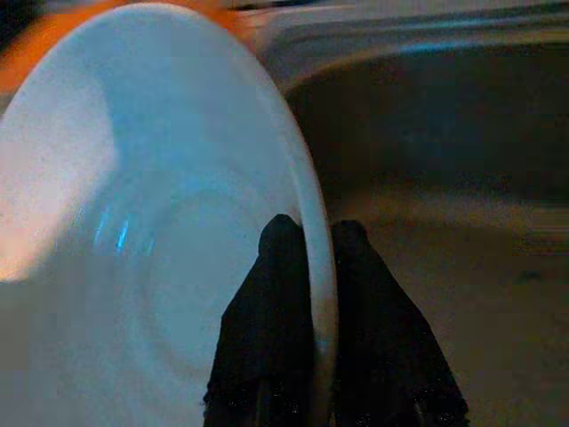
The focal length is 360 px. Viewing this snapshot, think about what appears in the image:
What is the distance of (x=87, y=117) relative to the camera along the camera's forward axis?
0.137 meters

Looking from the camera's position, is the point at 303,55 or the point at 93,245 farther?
the point at 303,55

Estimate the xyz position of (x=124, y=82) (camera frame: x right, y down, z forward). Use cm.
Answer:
(-5.7, -4.5, 12.5)

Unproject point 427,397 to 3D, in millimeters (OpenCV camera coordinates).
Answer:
(22, 29, 55)

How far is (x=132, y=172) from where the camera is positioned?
0.473 feet

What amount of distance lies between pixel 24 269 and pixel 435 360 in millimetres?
163

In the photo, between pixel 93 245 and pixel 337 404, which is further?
pixel 93 245

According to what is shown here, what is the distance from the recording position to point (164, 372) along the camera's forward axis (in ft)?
0.426

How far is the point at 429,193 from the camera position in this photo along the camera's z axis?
352 mm

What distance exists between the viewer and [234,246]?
12.2 centimetres

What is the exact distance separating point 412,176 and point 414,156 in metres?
0.024

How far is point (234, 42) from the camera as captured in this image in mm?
84

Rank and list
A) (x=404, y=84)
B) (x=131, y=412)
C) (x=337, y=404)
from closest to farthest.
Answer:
(x=337, y=404)
(x=131, y=412)
(x=404, y=84)

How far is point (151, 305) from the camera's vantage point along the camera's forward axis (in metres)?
0.139

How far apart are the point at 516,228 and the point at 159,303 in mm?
335

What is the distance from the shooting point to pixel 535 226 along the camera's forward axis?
12.97 inches

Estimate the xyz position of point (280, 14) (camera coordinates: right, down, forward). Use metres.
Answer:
(-0.005, -0.201, 0.368)

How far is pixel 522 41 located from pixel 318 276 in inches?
10.76

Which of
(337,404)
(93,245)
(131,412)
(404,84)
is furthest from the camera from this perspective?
(404,84)

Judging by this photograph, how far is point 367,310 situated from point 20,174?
0.515ft

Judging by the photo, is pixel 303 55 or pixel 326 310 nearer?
pixel 326 310

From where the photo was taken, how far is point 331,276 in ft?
0.225

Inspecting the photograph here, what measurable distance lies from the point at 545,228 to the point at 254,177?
331 mm
